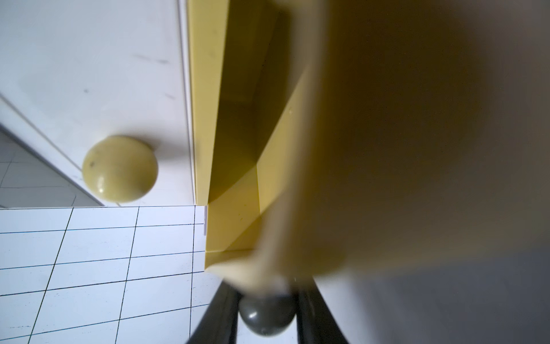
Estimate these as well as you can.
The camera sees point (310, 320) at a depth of 6.7 cm.
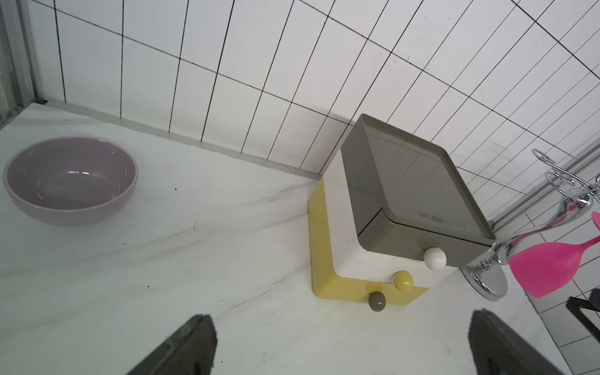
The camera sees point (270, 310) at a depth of 40.3 cm.
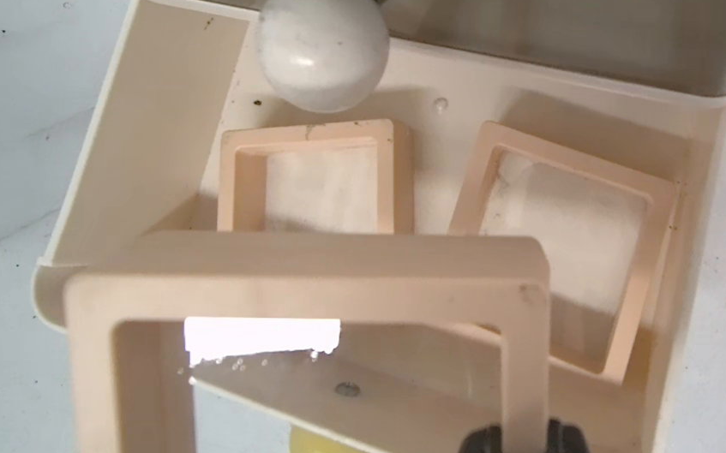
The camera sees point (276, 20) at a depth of 12.2 cm.
